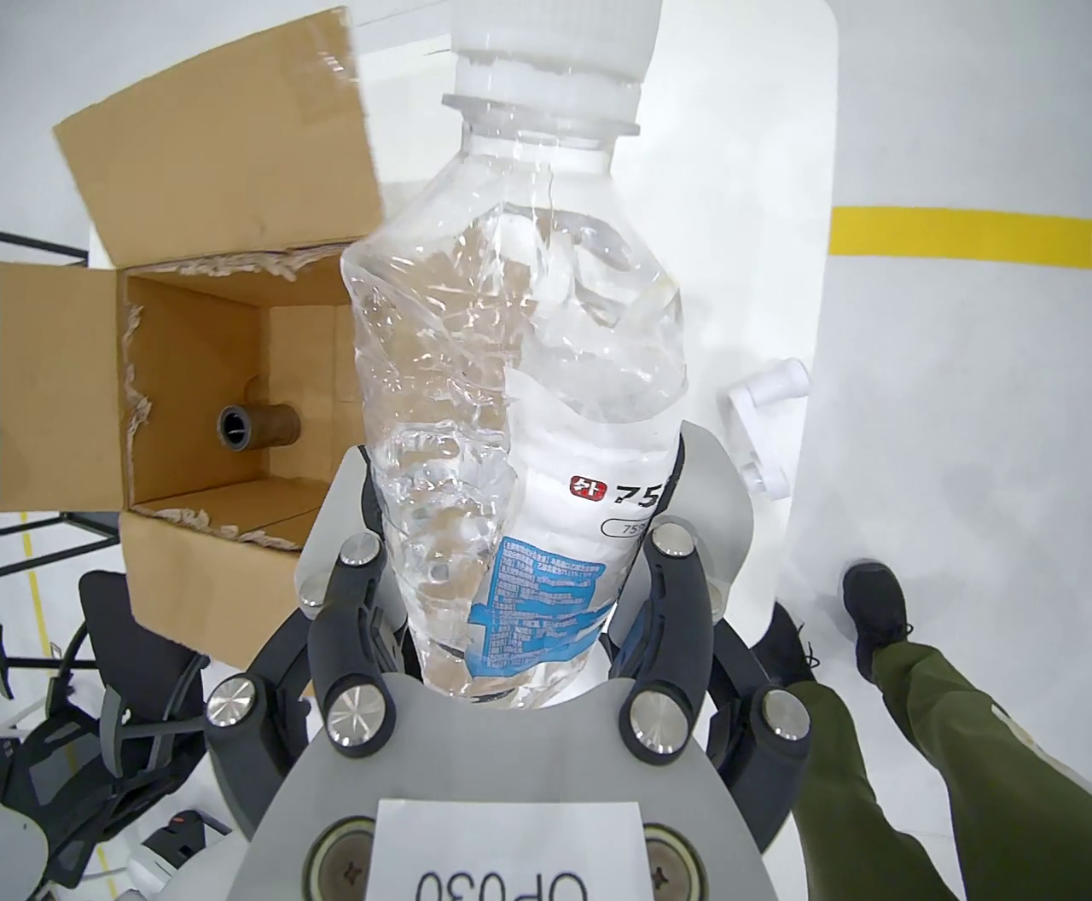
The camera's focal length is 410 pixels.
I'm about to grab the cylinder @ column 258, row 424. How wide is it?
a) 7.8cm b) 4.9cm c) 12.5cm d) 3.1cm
b
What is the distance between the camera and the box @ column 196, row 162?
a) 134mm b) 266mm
b
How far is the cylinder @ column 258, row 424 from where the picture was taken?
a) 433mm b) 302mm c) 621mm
a
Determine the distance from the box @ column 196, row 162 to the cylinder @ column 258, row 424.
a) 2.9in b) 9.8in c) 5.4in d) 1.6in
b
